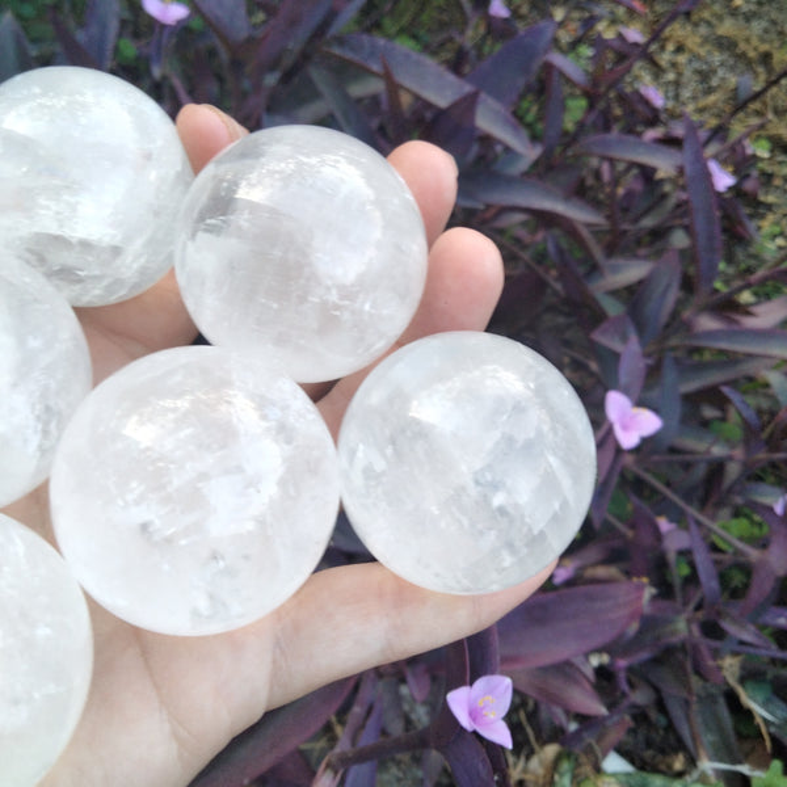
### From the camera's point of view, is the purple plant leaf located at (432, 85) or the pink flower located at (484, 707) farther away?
That's the purple plant leaf.

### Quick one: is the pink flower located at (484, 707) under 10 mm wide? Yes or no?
No.

